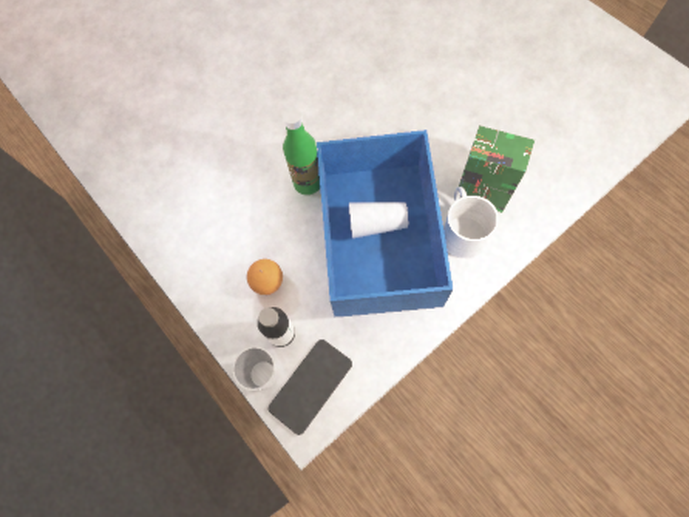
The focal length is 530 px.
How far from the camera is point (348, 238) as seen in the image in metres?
1.020

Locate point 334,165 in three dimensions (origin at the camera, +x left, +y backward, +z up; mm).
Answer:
(20, -1034, 182)

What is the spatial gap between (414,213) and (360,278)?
16.8 centimetres

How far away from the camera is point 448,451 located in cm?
167.2

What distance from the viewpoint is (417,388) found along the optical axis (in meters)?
1.738

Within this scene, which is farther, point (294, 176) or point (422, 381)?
point (422, 381)

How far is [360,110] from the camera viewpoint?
1.117m

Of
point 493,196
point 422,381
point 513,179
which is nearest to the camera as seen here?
point 513,179

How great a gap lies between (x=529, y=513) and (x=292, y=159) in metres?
1.320

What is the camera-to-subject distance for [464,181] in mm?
964

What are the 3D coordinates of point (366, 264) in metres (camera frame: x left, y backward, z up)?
(-0.042, -1.000, -0.011)

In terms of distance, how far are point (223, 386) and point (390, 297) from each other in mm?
1085

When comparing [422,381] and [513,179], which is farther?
[422,381]

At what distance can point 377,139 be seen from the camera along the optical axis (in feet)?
3.149

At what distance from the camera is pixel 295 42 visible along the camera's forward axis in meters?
1.185

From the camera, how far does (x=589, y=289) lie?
1822 mm

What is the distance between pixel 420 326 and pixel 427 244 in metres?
0.158

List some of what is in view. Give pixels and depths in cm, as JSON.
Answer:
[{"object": "mug", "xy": [470, 224], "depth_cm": 101.7}, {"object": "box", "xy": [496, 165], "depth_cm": 88.3}, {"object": "cup", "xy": [255, 369], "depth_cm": 94.3}, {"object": "phone", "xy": [309, 386], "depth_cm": 92.6}]
